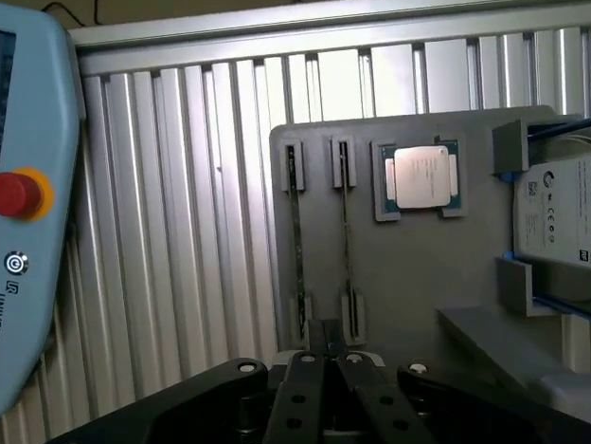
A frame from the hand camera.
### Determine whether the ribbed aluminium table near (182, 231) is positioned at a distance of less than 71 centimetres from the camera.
Yes

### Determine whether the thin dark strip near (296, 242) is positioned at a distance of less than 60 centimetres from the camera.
Yes

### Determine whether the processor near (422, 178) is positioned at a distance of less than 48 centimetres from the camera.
Yes

